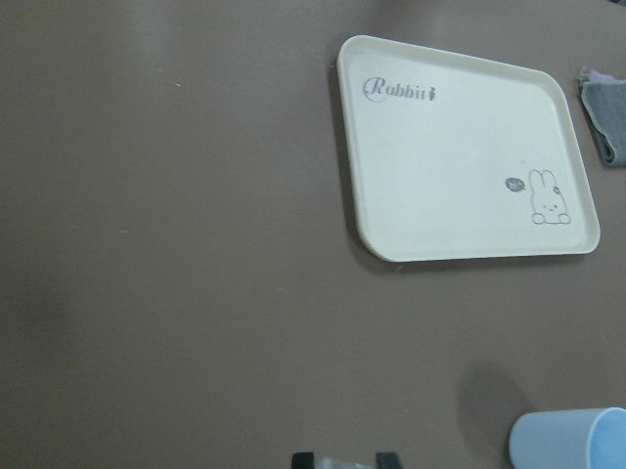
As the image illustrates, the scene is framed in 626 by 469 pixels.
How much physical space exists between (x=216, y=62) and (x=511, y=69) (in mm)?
347

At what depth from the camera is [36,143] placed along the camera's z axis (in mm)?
287

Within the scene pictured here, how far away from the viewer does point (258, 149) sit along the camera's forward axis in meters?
0.356

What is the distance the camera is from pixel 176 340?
11.48 inches

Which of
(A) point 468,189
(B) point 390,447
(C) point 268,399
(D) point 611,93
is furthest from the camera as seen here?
(D) point 611,93

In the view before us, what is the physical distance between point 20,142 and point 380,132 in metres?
0.280

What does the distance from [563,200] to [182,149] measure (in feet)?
1.365

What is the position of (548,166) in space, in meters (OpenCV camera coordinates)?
(0.265, -0.080, 0.513)

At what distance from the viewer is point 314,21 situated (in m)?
0.417

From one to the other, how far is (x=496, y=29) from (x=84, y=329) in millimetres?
544

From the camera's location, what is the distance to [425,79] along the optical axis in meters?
0.463

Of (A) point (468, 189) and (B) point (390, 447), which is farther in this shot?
(A) point (468, 189)

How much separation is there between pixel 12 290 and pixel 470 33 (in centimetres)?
51.3

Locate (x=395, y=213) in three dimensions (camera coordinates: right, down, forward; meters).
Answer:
(0.072, -0.021, 0.398)

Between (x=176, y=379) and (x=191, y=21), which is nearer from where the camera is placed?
(x=176, y=379)

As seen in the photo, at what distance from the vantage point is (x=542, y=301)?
0.451 meters

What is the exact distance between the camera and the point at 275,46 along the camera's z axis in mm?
390

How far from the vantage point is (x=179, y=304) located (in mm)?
299

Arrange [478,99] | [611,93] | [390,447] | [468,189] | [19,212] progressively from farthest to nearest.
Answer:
[611,93]
[478,99]
[468,189]
[390,447]
[19,212]

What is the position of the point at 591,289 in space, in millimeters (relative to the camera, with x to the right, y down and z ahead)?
(300, 57, 490)

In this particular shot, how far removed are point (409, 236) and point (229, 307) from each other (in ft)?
0.564

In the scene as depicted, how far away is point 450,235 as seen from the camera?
41.9cm

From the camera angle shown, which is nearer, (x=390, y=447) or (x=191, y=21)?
(x=390, y=447)
